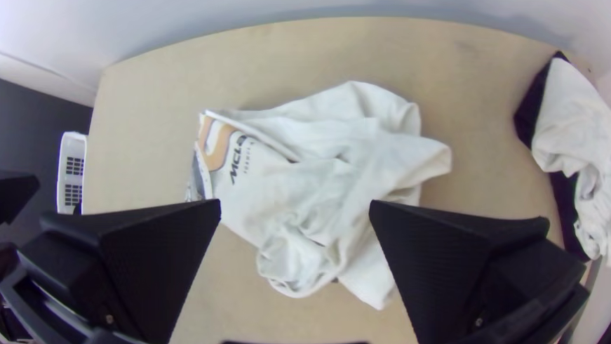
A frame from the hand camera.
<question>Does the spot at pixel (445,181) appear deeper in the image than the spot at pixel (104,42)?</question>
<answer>No.</answer>
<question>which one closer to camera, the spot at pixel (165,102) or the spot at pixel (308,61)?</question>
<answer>The spot at pixel (308,61) is closer.</answer>
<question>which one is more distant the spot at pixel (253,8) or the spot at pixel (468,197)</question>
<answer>The spot at pixel (253,8) is deeper.</answer>
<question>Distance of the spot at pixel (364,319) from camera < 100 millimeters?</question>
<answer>No.</answer>
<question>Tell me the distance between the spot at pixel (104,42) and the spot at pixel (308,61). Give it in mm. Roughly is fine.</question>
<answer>Just about 538 millimeters.</answer>
